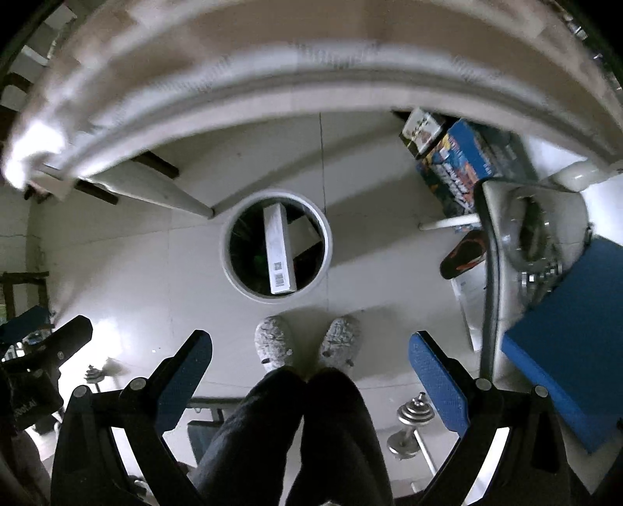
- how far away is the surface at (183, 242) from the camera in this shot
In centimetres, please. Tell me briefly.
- Roughly 81.0 cm from the viewpoint.
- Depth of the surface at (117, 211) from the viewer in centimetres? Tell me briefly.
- Approximately 84.0 cm.
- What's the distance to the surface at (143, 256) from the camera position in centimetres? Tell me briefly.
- About 82.3 cm from the camera.
